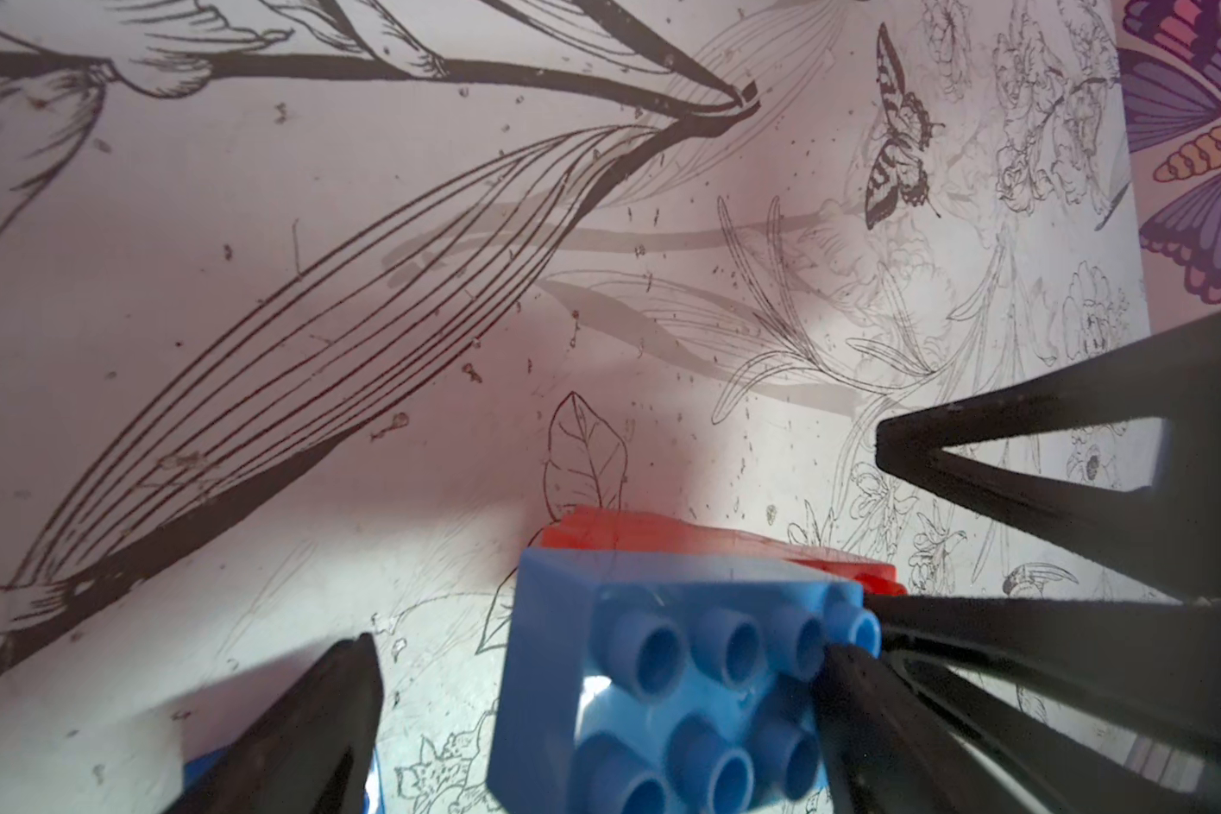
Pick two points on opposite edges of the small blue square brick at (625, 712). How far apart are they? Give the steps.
Physical span ≈ 5.0 cm
Opposite edges: (498, 706), (812, 721)
Span in pixels = √((812 - 498)² + (721 - 706)²) = 314 px
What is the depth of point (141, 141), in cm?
11.2
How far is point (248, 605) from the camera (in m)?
0.12
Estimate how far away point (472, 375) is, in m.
0.15
